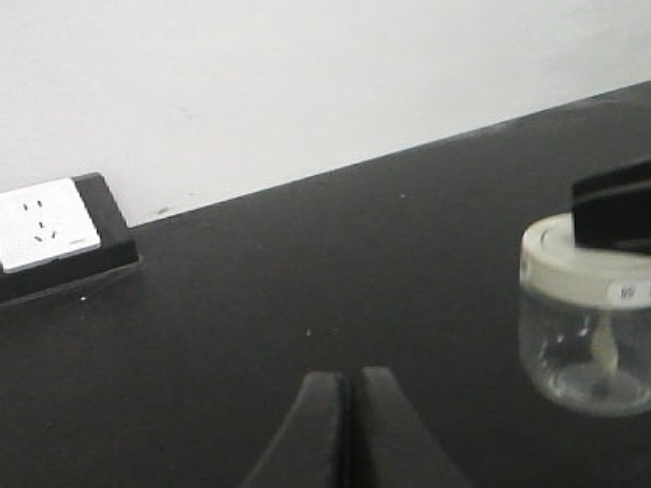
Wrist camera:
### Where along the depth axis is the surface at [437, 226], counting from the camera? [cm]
74.6

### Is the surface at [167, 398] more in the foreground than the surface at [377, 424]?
No.

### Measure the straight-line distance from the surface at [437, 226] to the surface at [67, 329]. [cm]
34.9

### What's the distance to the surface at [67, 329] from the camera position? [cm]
63.0

